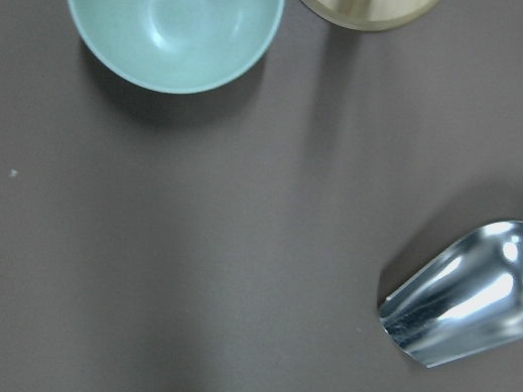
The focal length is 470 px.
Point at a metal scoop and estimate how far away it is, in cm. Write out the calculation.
Location: (499, 284)
Endpoints: (483, 226), (521, 337)
Apparent span = sqrt((521 - 483)^2 + (337 - 226)^2) = 117 px
Actual span: about 9.4 cm
Distance from the camera = focal length * actual span / apparent span = 470 * 9.4 / 117 = 37.8 cm
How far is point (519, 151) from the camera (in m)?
0.375
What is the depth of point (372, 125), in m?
0.362
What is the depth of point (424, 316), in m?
0.371
